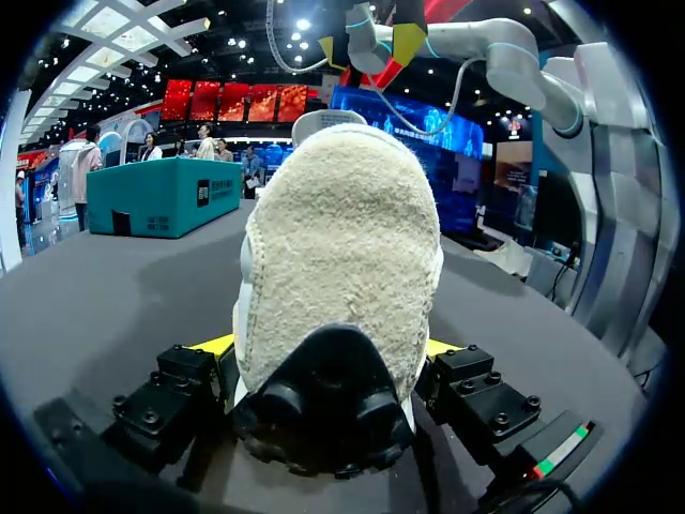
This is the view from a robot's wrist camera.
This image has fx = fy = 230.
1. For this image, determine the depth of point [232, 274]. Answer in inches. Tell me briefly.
The depth of point [232, 274] is 9.2 inches.
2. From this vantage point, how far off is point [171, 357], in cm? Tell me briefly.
From the viewpoint of this photo, point [171, 357] is 6.1 centimetres away.
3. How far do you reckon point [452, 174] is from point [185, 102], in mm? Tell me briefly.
The actual distance between point [452, 174] and point [185, 102] is close to 6574 millimetres.
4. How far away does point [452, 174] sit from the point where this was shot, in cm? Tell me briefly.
The estimated depth of point [452, 174] from the camera is 239.3 centimetres.
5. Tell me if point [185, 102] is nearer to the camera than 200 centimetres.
no
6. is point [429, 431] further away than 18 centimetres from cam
no
